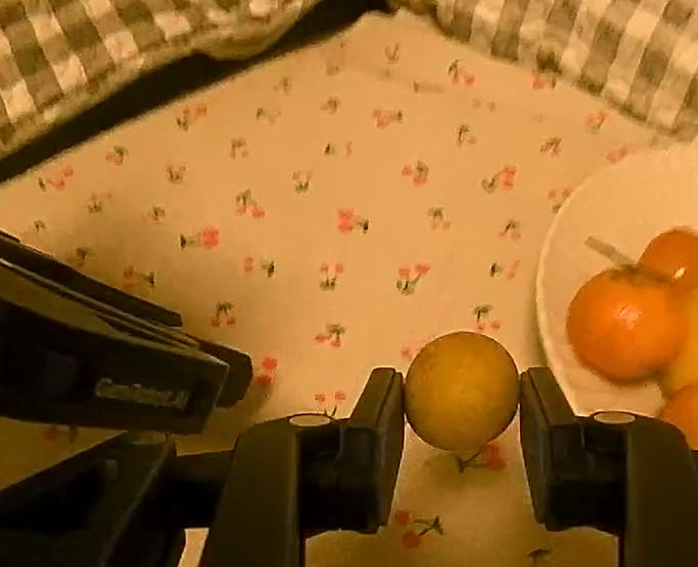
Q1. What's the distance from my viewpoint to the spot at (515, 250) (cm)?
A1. 27.8 centimeters

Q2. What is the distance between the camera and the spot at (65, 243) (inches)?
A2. 10.8 inches

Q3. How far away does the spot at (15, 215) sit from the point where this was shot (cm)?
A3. 28.4 centimeters

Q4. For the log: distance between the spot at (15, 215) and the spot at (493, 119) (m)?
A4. 0.207 meters

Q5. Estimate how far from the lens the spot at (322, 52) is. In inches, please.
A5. 14.4 inches

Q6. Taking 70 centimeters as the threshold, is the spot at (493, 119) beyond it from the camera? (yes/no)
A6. No

